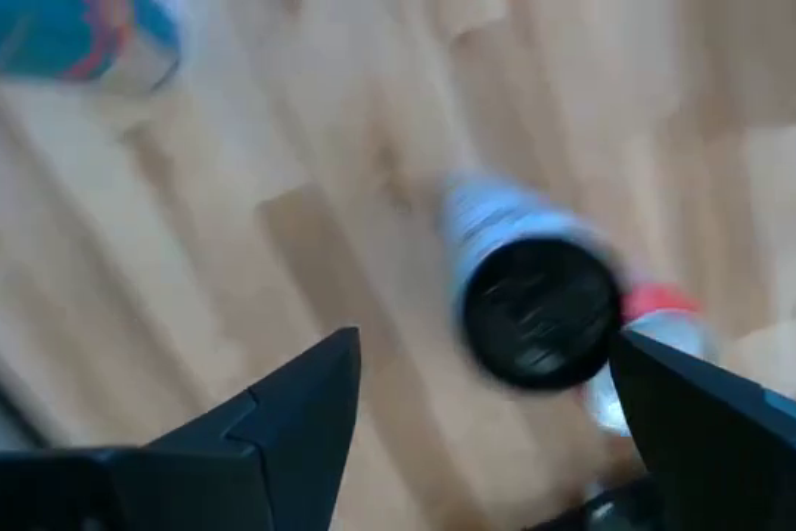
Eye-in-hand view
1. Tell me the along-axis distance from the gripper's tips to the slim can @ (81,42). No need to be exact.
approximately 89 millimetres
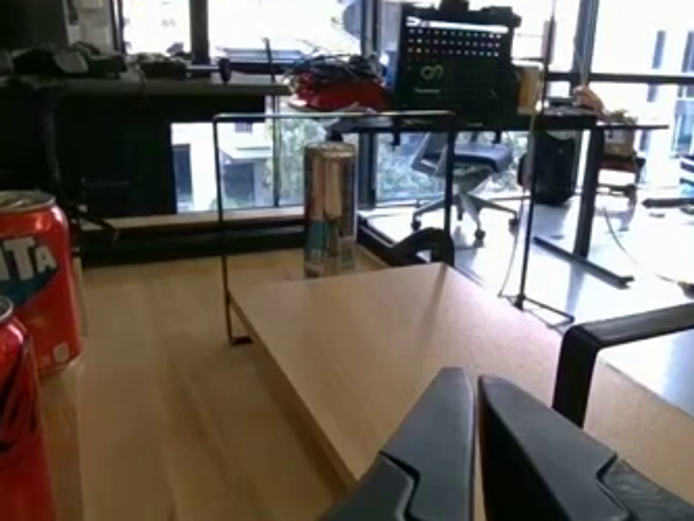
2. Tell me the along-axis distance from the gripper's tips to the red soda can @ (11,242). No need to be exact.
approximately 314 millimetres
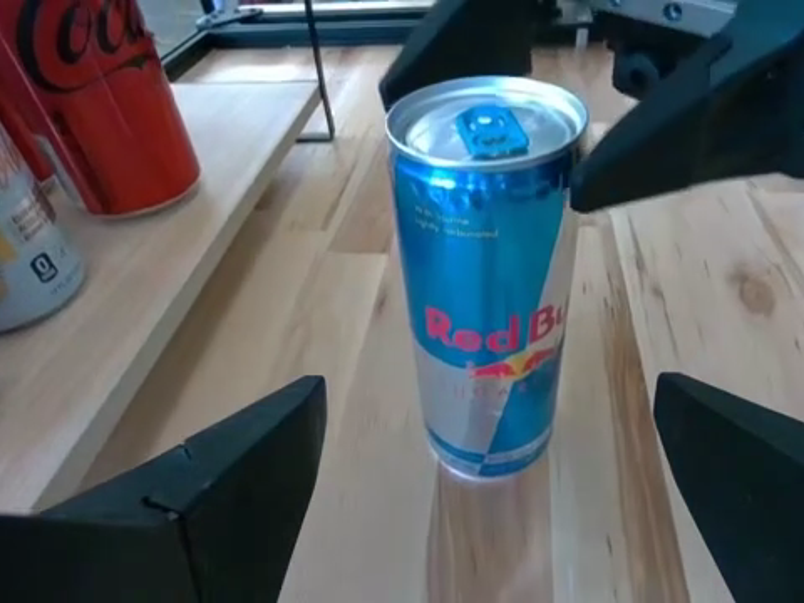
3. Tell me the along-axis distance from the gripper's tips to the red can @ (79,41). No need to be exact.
approximately 147 millimetres
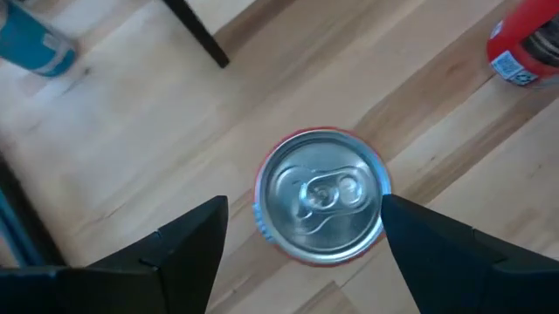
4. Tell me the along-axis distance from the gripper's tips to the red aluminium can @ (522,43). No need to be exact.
approximately 112 millimetres
